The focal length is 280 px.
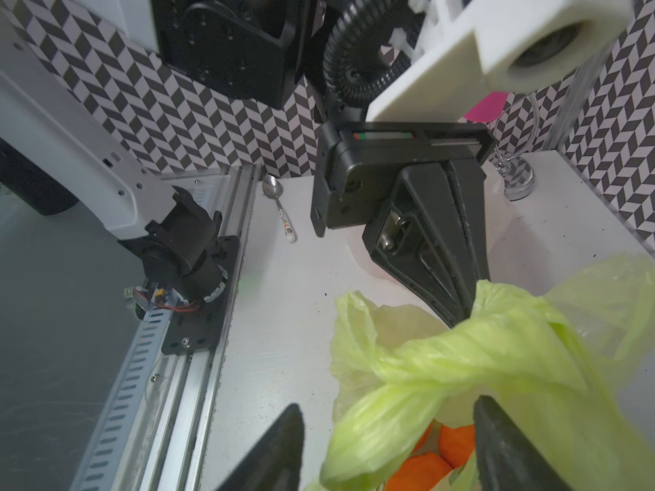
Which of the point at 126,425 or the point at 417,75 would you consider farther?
the point at 126,425

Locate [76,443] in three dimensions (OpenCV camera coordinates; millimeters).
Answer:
(-289, 217, 365)

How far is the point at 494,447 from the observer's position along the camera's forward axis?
0.213ft

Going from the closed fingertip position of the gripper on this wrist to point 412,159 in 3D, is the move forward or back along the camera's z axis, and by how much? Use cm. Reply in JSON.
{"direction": "forward", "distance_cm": 3.2}

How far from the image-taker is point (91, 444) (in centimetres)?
36.0

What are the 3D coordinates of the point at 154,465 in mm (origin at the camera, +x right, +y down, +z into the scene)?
(-190, 231, 334)

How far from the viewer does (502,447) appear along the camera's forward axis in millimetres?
62

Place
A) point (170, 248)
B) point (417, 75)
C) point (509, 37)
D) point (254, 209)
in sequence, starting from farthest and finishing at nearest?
1. point (254, 209)
2. point (170, 248)
3. point (417, 75)
4. point (509, 37)

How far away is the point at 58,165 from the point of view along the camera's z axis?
305mm

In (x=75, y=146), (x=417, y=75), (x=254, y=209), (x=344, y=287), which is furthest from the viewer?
(x=254, y=209)

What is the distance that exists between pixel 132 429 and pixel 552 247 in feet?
2.180

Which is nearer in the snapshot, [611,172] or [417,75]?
[417,75]

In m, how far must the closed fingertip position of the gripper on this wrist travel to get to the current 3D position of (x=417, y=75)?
0.115

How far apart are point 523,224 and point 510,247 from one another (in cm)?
7.1

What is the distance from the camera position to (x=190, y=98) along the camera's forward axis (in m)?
0.581

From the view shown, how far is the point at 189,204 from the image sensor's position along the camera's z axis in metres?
0.388

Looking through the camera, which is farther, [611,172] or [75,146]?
[611,172]

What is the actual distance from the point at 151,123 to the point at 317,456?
0.640 m

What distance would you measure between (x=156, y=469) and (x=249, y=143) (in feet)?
1.764

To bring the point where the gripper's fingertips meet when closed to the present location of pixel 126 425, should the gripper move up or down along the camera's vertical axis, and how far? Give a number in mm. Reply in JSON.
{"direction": "down", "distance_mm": 150}

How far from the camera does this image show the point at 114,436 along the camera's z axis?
0.360 m

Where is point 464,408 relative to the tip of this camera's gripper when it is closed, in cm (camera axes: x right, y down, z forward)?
(4.1, 0.8, 1.1)

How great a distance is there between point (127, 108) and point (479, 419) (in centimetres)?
73.4

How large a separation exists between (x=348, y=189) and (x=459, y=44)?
0.211 feet

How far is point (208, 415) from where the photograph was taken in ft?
1.171

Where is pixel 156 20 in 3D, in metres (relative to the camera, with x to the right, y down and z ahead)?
(-0.086, -0.108, 0.161)

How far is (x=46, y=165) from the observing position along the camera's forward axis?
30.8 centimetres
